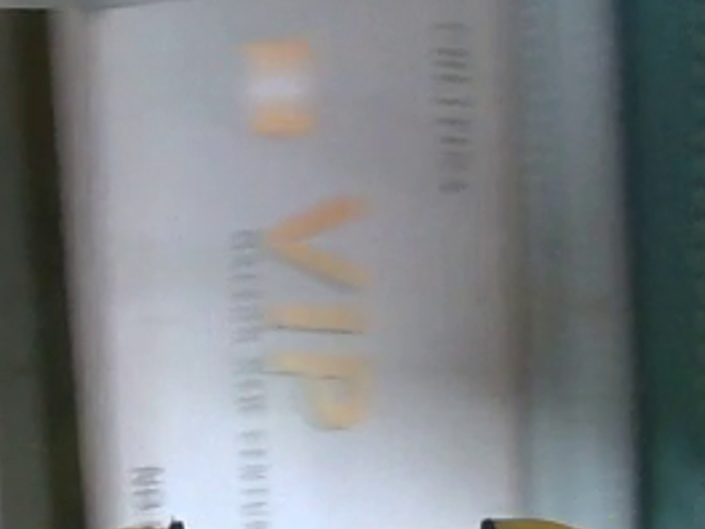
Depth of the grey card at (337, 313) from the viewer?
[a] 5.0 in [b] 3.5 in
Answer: a
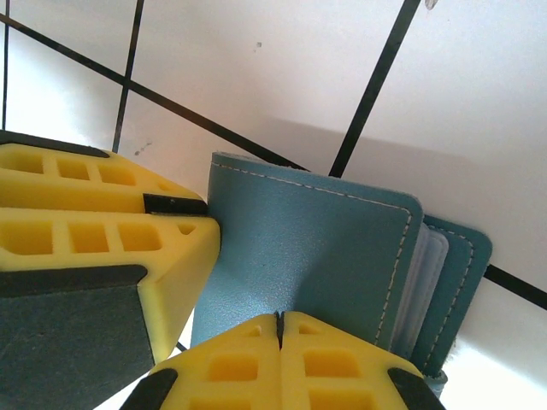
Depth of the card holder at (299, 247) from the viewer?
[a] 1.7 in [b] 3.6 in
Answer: b
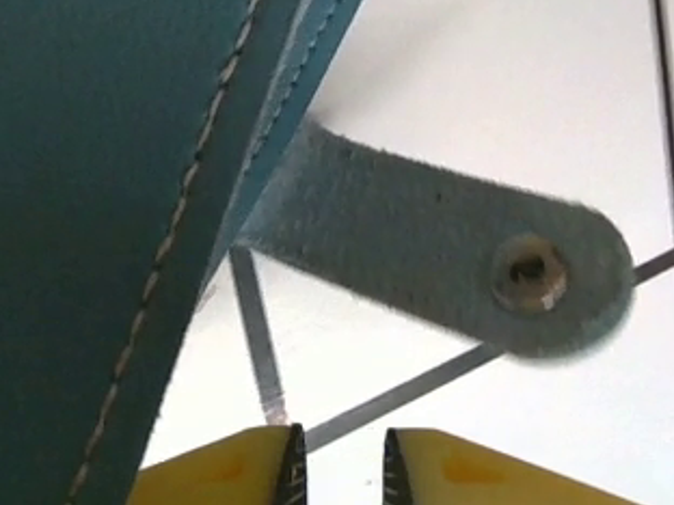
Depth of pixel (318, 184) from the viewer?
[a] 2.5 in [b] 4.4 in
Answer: b
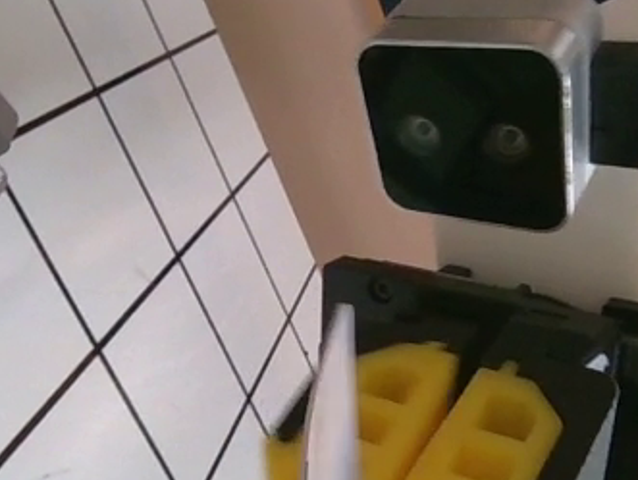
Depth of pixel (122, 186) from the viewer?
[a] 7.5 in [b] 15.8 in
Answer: b
